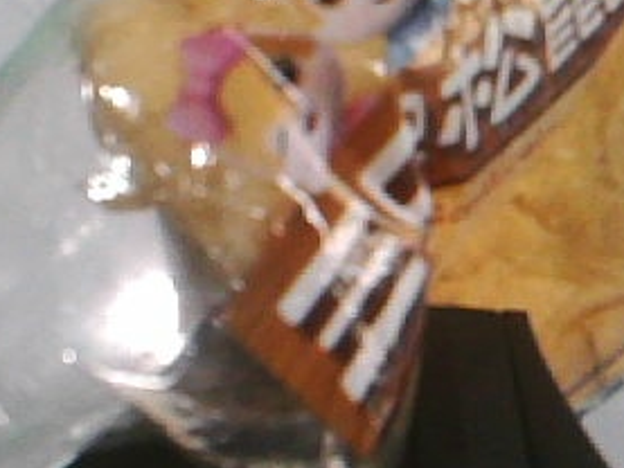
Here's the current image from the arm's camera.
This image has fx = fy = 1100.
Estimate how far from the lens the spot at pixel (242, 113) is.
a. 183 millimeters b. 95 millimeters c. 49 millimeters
b

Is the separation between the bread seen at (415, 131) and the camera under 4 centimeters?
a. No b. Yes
a

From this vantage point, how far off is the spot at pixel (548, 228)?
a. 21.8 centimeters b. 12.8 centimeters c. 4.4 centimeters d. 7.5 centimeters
b

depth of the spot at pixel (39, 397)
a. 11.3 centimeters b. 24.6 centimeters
a

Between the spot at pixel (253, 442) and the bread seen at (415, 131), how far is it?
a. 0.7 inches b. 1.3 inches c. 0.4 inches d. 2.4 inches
b

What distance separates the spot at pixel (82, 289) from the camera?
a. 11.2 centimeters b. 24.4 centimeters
a

